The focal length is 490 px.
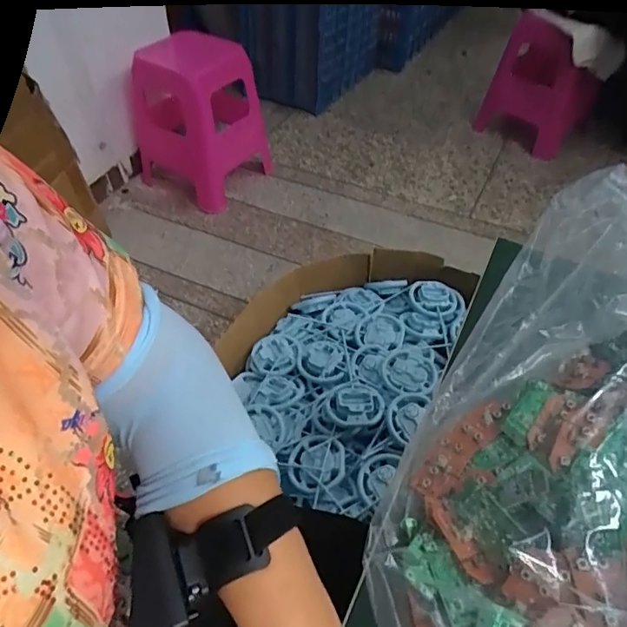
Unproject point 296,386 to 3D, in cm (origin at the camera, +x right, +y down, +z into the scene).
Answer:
(-3.2, 13.8, 94.0)

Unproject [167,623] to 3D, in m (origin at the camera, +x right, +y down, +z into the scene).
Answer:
(-0.078, 0.165, 0.263)

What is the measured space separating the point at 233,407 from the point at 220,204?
144.6cm

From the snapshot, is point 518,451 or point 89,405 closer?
point 89,405

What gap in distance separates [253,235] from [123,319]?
1377 mm

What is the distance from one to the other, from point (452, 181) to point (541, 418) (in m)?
1.475

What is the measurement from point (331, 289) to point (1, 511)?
984 mm

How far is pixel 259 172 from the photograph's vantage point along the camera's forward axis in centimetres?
176.2

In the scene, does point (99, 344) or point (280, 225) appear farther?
point (280, 225)

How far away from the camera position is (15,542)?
17.4 centimetres

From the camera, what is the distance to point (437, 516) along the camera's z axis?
354 millimetres

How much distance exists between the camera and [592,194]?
0.379 metres

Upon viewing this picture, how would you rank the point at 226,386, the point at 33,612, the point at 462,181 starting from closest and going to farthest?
the point at 33,612, the point at 226,386, the point at 462,181

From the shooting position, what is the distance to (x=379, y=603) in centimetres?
32.8

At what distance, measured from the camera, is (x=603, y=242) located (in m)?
0.379

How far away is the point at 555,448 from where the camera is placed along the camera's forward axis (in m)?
0.381

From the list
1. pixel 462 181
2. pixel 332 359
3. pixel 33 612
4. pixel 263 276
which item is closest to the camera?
pixel 33 612

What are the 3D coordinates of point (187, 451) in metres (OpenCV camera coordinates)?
(-0.076, 0.083, 0.299)

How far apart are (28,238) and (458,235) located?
5.178ft

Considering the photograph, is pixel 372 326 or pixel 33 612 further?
pixel 372 326

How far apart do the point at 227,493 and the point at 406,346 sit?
0.733 meters

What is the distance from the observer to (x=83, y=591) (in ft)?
0.639

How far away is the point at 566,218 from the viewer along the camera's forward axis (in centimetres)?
37.3
